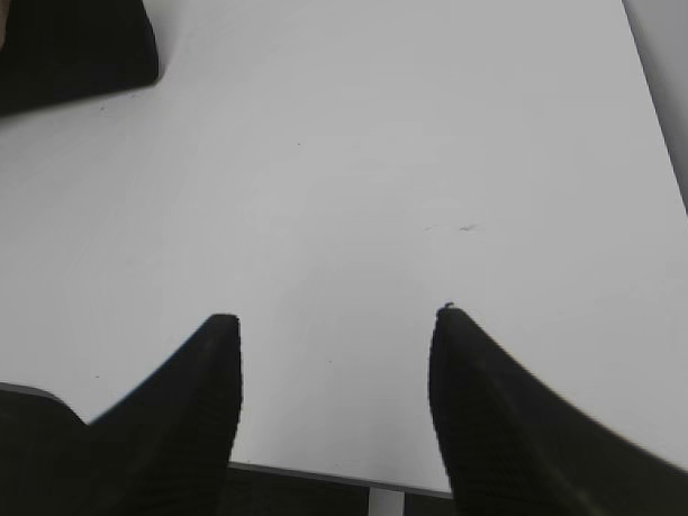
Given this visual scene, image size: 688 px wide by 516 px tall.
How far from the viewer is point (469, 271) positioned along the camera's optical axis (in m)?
0.38

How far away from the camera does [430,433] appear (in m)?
0.32

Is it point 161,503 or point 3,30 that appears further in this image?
point 3,30

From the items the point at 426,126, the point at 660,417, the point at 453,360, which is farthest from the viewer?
the point at 426,126

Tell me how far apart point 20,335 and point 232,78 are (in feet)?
0.81

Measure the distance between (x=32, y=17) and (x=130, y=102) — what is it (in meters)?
0.09

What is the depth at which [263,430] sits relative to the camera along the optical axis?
0.31 m

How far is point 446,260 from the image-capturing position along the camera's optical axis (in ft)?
1.25

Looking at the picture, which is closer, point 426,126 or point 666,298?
point 666,298

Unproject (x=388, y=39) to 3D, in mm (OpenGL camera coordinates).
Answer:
(40, 196, -493)

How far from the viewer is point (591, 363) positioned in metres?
0.35

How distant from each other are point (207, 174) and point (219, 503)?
31.8cm

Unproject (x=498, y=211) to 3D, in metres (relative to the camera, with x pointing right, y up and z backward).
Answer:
(0.114, 0.034, -0.408)

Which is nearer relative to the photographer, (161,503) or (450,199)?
(161,503)

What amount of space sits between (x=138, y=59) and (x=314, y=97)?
13.5cm

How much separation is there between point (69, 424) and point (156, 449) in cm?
26.5

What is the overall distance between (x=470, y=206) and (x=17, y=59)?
1.077 feet

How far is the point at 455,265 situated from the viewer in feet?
1.24

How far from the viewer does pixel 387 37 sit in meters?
0.49

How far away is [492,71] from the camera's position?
1.600ft

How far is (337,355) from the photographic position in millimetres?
336

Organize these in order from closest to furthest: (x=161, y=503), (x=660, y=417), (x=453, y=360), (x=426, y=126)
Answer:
(x=161, y=503) < (x=453, y=360) < (x=660, y=417) < (x=426, y=126)

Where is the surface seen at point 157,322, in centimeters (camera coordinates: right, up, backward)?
(-11.2, -3.8, -33.4)
